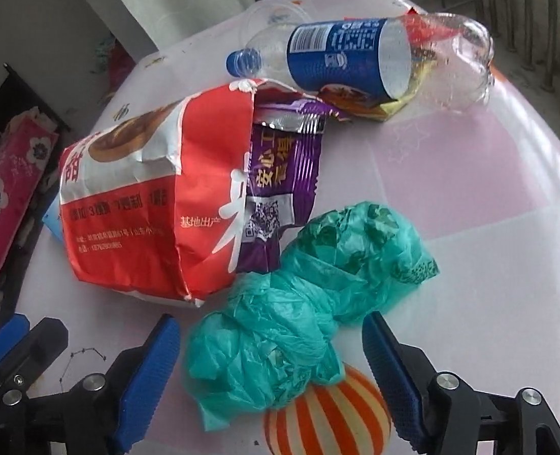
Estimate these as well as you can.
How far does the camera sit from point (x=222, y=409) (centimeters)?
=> 10.6 cm
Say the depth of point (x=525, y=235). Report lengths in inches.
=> 5.2 in
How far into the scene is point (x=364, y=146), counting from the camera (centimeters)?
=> 20.4 cm
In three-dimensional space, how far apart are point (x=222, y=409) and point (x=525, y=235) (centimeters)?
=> 17.3 cm
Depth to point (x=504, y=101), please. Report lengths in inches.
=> 7.4 in
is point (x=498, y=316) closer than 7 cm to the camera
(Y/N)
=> N
